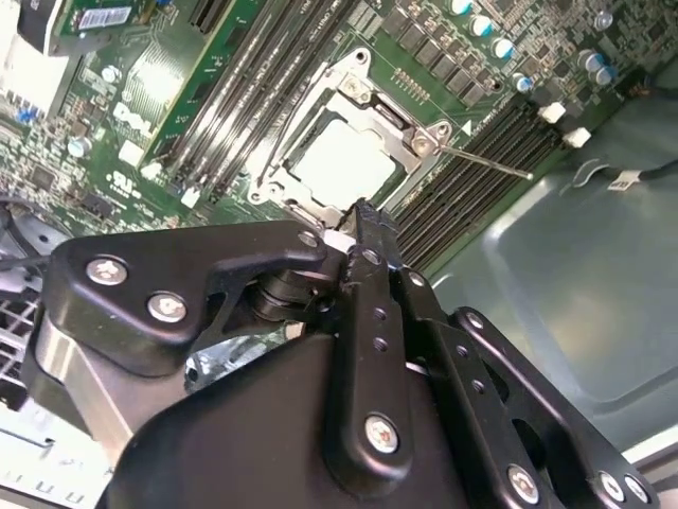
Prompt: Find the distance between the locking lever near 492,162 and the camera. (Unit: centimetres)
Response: 22.4 centimetres, roughly.

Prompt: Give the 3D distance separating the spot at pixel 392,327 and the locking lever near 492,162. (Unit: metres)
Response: 0.164 metres

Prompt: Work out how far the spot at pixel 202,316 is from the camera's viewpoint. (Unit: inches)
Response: It's roughly 2.8 inches from the lens.

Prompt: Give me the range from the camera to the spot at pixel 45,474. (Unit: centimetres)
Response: 25.2 centimetres, roughly.

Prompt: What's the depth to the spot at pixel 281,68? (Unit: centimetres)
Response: The depth is 20.2 centimetres.

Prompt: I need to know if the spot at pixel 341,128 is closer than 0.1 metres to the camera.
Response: No.

